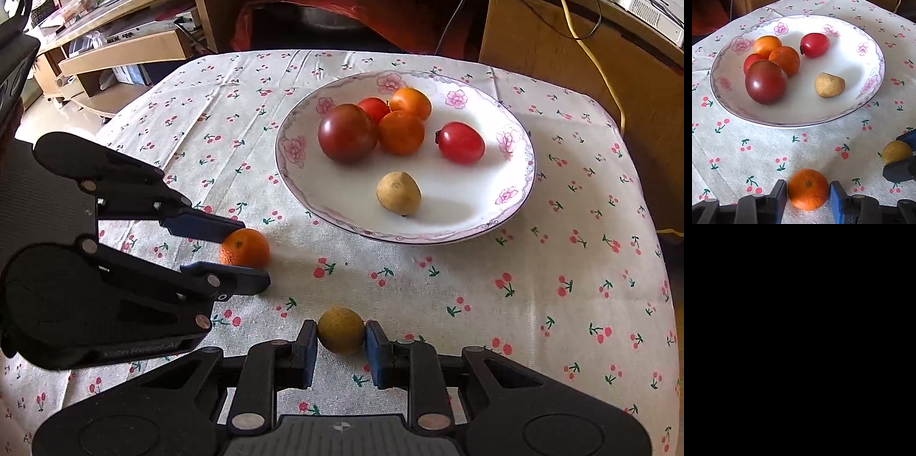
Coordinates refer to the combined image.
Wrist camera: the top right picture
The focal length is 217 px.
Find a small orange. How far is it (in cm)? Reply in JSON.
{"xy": [808, 189], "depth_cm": 14.5}
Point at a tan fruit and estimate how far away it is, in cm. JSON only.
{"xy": [829, 85], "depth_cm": 19.5}
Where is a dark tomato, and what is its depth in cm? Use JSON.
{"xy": [766, 81], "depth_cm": 18.5}
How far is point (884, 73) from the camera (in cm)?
19.0
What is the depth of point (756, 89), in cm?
18.7
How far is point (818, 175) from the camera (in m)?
0.15
